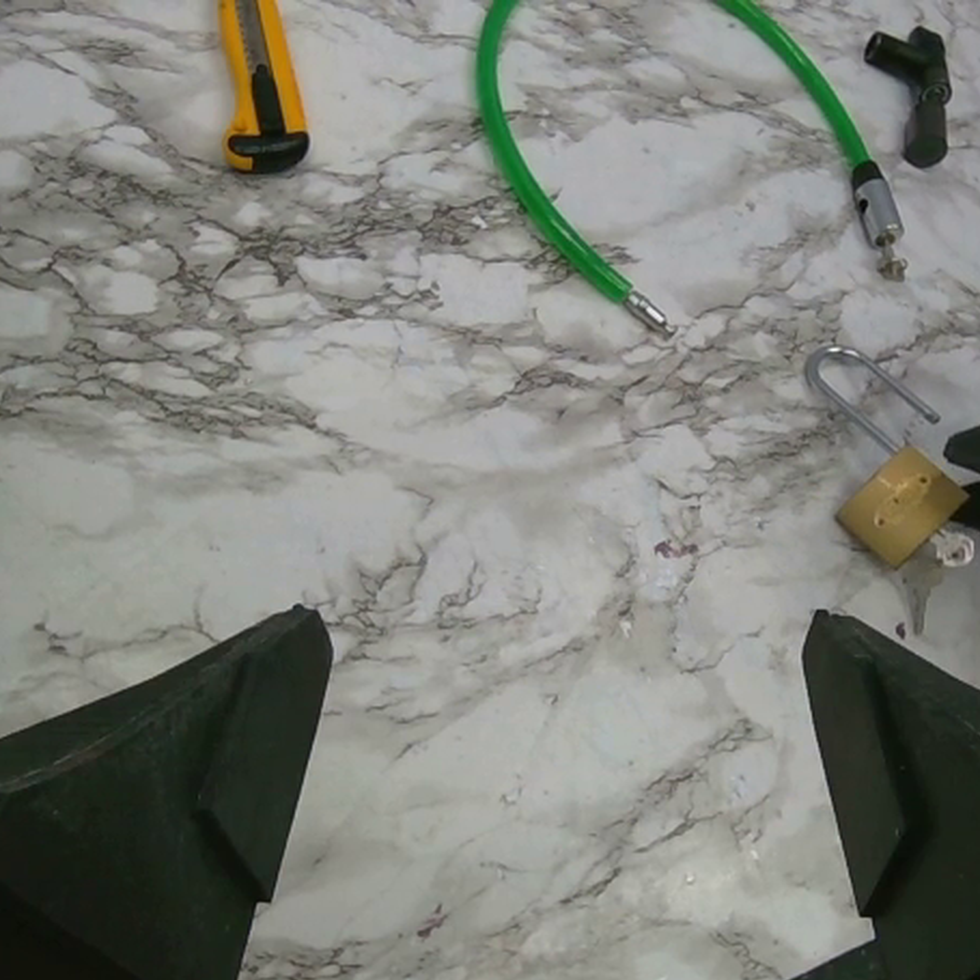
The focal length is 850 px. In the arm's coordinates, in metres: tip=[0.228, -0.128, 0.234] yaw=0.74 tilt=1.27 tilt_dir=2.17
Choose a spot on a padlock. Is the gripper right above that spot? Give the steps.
Padlock: pixel (905, 505)
Spot straight below the gripper: (369, 756)
Gap right in the image ≈ 0.270 m
Gap up in the image ≈ 0.140 m
Image right, in the arm's axes = (cos(yaw), sin(yaw)) = (cos(0.74), sin(0.74)) = (0.738, 0.674)
Image up, in the arm's axes = (-sin(yaw), cos(yaw)) = (-0.674, 0.738)
Move = gap right × image right + gap up × image up = 0.270 × (0.738, 0.674) + 0.140 × (-0.674, 0.738) = (0.105, 0.285) m
Target = tip + move = (0.228, -0.128) + (0.105, 0.285) = (0.333, 0.157) m
Distance to move = √(0.105² + 0.285²) = 0.304 m
Lined up (within 0.02 m)? 0.304 ≥ 0.02, so no
